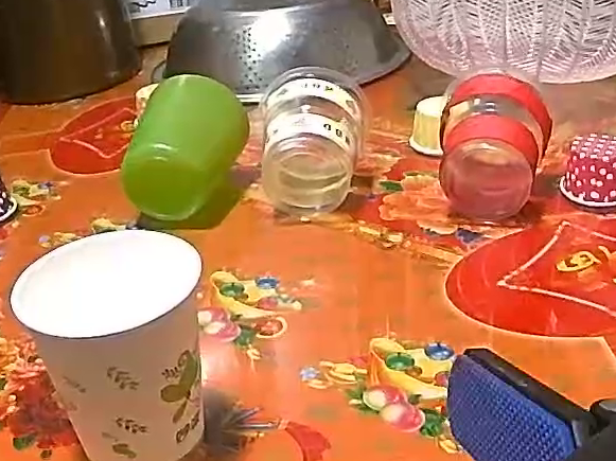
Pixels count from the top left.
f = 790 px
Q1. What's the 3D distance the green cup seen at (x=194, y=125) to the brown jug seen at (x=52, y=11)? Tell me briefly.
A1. I'd say 0.325 m.

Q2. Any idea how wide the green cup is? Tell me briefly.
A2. About 0.065 m, judging by the image.

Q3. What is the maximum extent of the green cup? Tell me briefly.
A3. Somewhere around 0.099 m.

